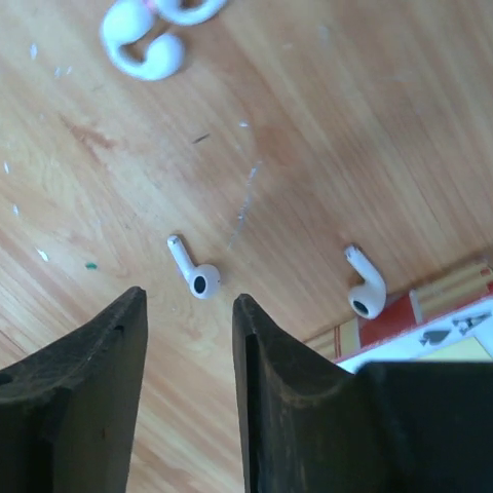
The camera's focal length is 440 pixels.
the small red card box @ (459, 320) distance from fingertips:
10.6 centimeters
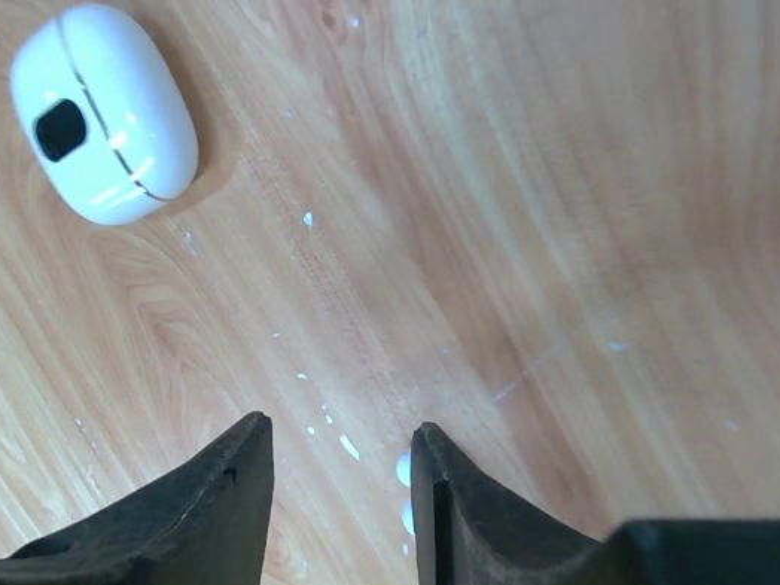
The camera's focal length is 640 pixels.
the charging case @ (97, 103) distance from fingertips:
10.3 centimeters
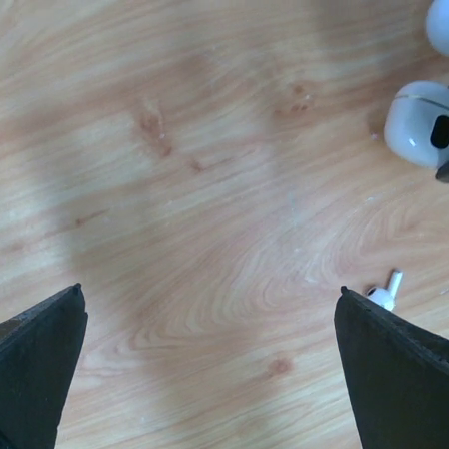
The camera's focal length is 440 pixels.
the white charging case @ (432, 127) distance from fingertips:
17.2 centimeters
